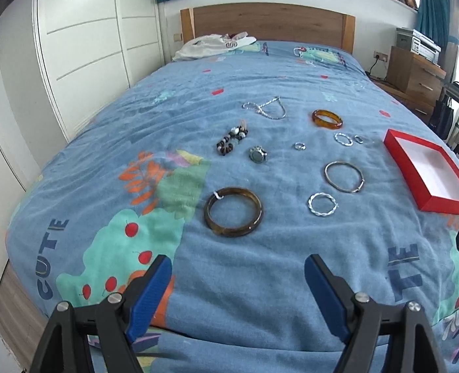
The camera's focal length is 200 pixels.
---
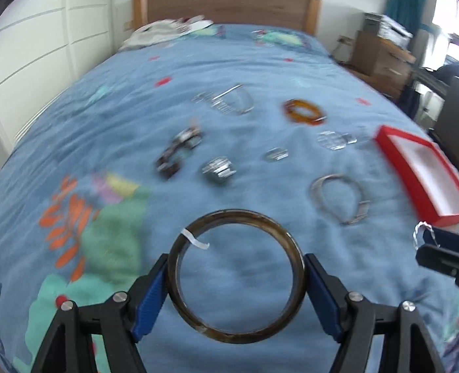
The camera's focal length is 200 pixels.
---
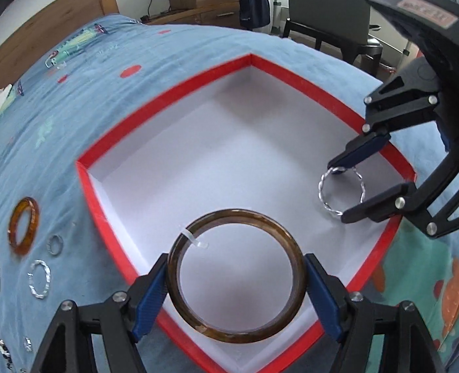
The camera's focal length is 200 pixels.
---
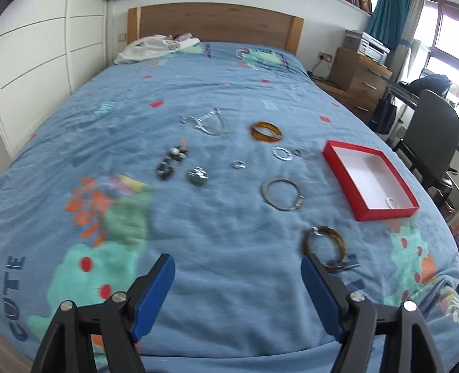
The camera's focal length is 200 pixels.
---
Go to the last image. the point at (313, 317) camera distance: 203 mm
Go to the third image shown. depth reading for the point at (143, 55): 340 mm
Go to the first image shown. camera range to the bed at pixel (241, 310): 172 mm
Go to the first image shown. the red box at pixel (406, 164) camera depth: 266 mm
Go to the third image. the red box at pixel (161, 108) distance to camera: 169 mm
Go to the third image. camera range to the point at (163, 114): 175 mm
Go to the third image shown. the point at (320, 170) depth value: 158 mm
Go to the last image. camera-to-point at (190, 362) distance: 154 mm
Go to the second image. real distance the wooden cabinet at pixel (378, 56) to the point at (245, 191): 1885 mm
